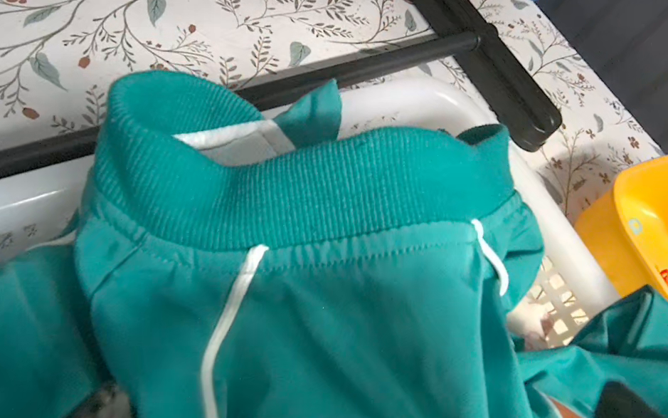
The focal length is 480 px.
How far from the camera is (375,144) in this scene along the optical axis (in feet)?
0.50

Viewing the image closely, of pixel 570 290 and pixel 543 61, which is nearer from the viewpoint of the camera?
pixel 570 290

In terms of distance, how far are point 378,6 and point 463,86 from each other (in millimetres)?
118

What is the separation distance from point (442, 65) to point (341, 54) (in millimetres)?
114

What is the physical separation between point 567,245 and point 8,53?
0.36 metres

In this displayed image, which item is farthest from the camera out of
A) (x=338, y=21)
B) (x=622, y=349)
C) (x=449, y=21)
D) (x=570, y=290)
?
(x=449, y=21)

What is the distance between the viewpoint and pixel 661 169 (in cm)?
43.4

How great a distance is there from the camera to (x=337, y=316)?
0.475 feet

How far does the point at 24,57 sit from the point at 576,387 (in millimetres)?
367

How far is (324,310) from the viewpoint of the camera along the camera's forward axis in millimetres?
146

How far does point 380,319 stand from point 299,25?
0.34 meters

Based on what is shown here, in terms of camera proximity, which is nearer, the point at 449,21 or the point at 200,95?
the point at 200,95

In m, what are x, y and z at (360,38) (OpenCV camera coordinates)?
(0.026, -0.156, 0.446)

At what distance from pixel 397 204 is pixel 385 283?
23mm

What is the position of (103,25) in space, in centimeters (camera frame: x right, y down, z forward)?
(-16.9, -12.7, 34.6)

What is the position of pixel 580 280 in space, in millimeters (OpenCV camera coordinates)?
(138, 36, 269)

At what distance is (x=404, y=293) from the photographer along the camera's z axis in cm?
14.4

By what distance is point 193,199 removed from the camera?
5.85 inches

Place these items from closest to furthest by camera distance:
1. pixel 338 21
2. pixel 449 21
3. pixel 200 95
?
pixel 200 95
pixel 338 21
pixel 449 21

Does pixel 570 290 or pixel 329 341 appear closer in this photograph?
pixel 329 341

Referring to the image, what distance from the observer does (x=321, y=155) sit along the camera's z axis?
0.15 m

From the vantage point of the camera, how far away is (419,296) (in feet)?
0.47

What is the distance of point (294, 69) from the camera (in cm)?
39.8
